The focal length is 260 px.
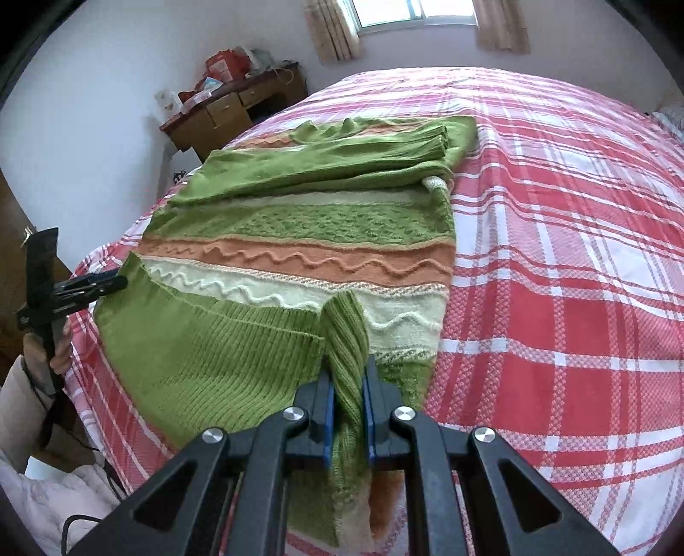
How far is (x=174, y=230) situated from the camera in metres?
0.28

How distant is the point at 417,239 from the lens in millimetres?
153

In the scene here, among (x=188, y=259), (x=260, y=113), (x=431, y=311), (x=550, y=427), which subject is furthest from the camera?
(x=260, y=113)

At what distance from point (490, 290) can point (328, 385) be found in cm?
9.3

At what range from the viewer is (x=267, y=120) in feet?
1.96

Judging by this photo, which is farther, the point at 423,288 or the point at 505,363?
the point at 423,288

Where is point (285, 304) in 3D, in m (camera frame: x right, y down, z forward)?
(-0.034, 0.006, 0.152)

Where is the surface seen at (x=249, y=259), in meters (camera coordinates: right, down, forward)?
(-0.072, -0.027, 0.191)

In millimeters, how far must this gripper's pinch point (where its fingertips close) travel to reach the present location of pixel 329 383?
35

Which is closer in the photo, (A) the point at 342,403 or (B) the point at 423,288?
(A) the point at 342,403

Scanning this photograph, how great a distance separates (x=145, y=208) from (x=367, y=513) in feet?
6.73

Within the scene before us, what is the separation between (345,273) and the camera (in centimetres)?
15.5

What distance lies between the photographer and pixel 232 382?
125 millimetres

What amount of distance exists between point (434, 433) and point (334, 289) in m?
0.10

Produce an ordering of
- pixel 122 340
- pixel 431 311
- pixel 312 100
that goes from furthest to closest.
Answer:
pixel 312 100
pixel 122 340
pixel 431 311

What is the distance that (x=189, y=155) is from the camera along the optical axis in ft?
4.64

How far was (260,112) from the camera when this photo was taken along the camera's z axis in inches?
63.77

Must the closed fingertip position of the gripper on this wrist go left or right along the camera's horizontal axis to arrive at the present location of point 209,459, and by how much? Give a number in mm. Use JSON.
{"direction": "left", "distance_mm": 36}

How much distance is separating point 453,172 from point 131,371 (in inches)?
12.11

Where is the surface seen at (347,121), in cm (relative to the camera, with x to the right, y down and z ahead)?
(0.7, -25.5, 32.4)

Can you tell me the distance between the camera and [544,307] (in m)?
0.11

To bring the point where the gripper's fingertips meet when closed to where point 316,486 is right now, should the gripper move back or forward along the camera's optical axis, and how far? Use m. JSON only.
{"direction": "back", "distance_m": 0.050}

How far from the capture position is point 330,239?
0.18 meters

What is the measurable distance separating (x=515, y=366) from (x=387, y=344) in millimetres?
62

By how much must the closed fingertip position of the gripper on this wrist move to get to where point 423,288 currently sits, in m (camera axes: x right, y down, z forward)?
(0.040, -0.040, 0.001)

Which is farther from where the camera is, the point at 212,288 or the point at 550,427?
the point at 212,288

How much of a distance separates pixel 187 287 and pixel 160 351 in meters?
0.07
